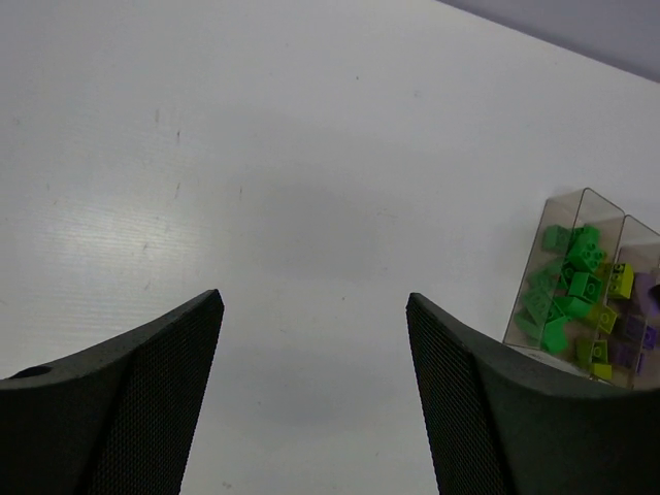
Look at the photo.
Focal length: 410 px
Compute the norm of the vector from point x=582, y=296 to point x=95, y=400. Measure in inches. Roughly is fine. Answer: Estimated: 22 in.
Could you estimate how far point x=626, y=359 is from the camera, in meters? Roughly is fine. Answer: I'd estimate 0.55 m.
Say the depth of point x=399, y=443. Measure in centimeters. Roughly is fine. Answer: Its depth is about 46 cm.
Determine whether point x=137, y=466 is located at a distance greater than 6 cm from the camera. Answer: Yes.
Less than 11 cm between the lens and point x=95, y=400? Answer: Yes.
